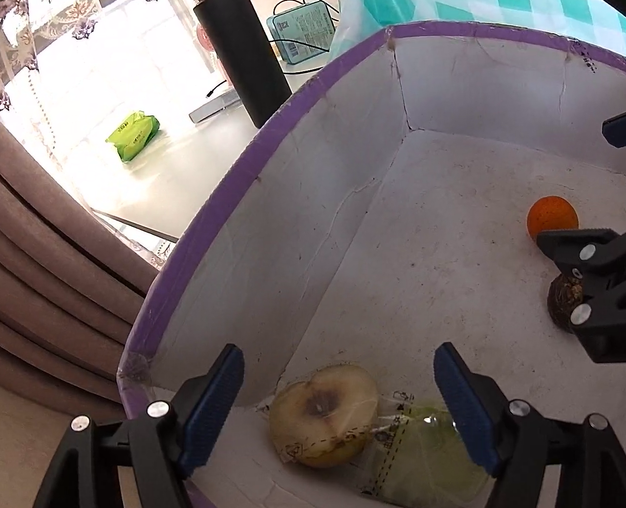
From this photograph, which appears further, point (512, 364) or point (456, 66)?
point (456, 66)

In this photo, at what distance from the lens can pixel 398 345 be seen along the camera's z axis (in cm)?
17.7

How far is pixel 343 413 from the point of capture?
0.13 m

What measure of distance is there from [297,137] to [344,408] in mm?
150

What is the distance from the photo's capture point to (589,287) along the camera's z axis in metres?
0.07

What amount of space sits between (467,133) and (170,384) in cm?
30.8

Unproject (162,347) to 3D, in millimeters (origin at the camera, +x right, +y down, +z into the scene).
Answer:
(-65, 38, 113)

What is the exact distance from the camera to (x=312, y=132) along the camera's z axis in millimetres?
177

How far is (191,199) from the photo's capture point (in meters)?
0.34

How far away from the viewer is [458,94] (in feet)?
0.73

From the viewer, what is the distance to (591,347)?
0.06 m

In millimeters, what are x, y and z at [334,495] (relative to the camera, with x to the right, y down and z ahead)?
(7, 108, 103)

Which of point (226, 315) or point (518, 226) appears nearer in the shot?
point (226, 315)

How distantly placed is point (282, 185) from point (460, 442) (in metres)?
0.16

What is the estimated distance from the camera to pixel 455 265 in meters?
0.19

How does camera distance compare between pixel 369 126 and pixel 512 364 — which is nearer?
pixel 512 364

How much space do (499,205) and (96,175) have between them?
94.5cm
